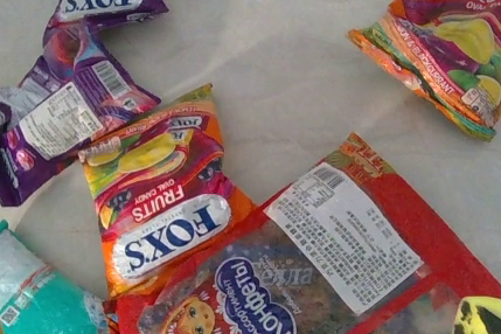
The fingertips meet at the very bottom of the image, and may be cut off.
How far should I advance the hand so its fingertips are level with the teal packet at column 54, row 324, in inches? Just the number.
6.9

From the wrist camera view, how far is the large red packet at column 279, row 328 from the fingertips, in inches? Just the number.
7.8

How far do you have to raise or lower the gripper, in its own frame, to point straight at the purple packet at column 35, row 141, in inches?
3.7 down

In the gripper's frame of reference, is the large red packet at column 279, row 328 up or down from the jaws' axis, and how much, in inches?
5.7 down

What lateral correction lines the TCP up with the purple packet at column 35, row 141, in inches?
6.2 to the left

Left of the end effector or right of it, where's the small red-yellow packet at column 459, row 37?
right

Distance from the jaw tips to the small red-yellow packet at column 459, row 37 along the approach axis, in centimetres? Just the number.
25.7

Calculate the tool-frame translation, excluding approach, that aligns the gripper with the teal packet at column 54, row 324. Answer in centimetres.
12.3 to the left; 18.9 down

